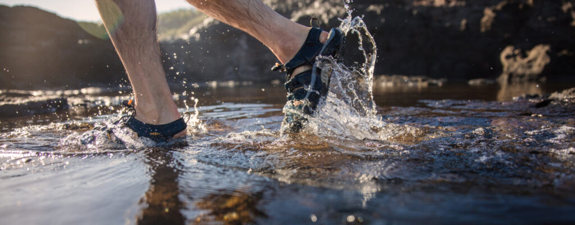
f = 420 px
Query: Need the dark blue sandal at (x=308, y=79)'s length. Answer in centimeters. Just the number.
Result: 25.8
Query: Quick check: width of the dark blue sandal at (x=308, y=79) in centimeters? Just the number.
Result: 13.2
Query: Planning a pinch grasp on the sandal heel strap at (x=304, y=52): how wide is it in centimeters? Just the number.
Result: 4.3
